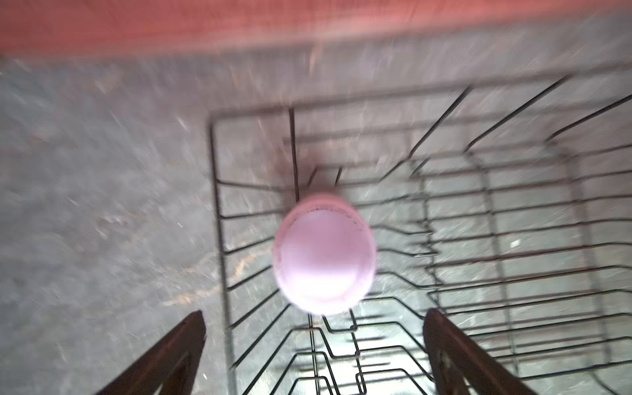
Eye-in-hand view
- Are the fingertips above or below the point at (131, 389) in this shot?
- In the shot, the fingertips are above the point at (131, 389).
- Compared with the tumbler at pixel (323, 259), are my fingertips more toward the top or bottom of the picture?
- The fingertips are closer to the bottom edge than the tumbler at pixel (323, 259).
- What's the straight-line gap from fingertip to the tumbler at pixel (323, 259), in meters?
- It measures 0.037 m.
